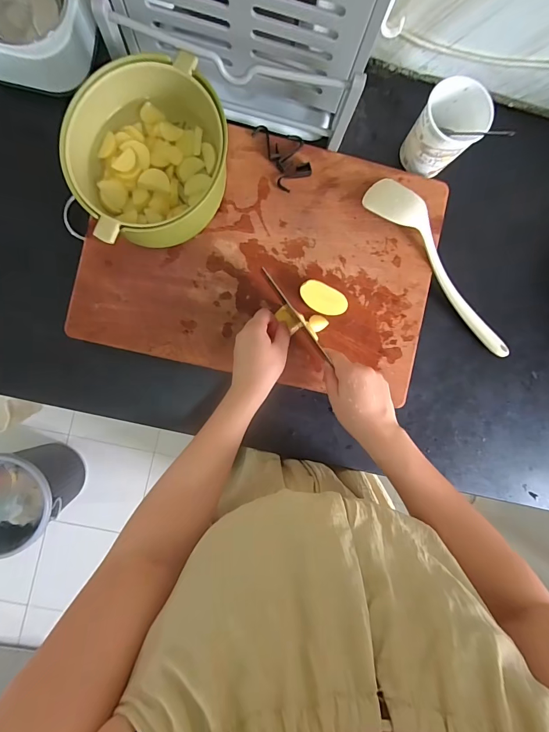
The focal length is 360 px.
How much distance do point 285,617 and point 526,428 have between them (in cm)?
53.5

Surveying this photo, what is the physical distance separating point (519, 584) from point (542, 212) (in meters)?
0.546

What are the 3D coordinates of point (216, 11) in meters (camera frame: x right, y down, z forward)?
(-0.066, -0.402, 0.413)

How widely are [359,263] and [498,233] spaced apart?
251 mm

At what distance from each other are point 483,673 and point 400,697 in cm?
5.2

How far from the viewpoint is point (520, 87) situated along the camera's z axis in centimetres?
53.4

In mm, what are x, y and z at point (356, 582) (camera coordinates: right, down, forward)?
(53, 140, 236)

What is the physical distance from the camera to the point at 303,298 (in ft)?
1.651

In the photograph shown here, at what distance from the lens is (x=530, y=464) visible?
57.7 cm

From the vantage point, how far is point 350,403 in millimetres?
418

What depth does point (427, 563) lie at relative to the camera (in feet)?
0.932

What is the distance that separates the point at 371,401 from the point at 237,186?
0.354 meters

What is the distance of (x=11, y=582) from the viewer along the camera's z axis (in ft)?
3.969

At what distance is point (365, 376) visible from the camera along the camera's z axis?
1.385 feet

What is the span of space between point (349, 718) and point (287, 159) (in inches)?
22.53

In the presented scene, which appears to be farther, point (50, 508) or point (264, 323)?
point (50, 508)

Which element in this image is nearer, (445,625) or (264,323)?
(445,625)

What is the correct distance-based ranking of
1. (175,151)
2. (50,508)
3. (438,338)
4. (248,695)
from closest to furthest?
(248,695) → (175,151) → (438,338) → (50,508)

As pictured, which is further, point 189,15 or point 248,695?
point 189,15

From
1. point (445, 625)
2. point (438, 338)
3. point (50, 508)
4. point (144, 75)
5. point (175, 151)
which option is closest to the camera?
point (445, 625)

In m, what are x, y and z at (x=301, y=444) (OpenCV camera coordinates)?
(0.041, 0.117, 0.547)

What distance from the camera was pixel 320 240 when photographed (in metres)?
0.528

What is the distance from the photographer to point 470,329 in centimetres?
56.1
